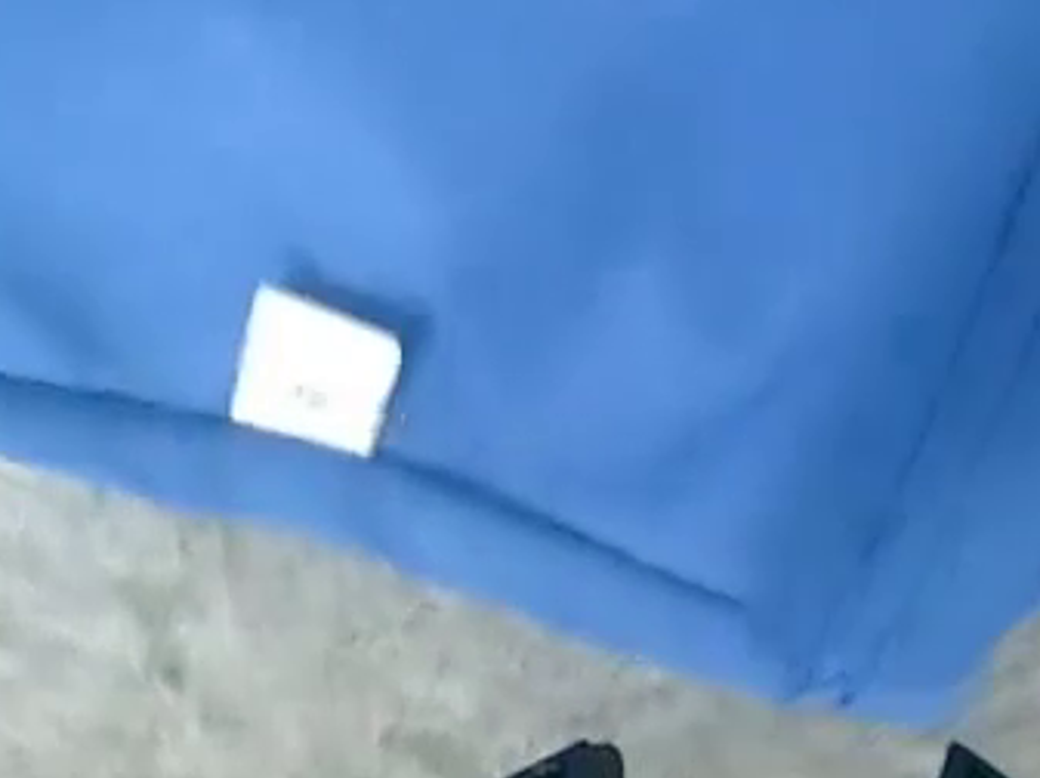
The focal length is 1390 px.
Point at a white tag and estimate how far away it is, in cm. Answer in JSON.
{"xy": [313, 375], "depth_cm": 15.6}
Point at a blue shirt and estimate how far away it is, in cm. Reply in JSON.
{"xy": [640, 131], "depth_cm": 13.8}
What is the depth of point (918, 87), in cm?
13.3
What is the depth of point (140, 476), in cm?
16.6
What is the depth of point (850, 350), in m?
0.148
